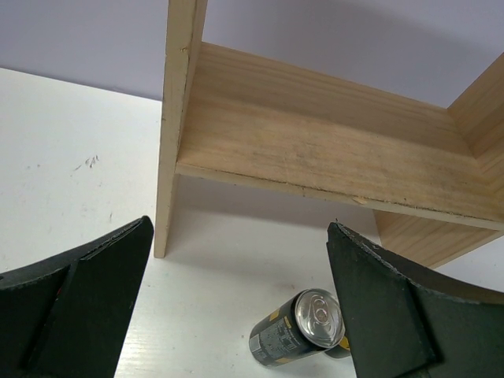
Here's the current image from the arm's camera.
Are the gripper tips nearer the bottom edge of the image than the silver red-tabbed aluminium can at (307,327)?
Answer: no
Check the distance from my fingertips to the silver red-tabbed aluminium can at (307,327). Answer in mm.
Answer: 183
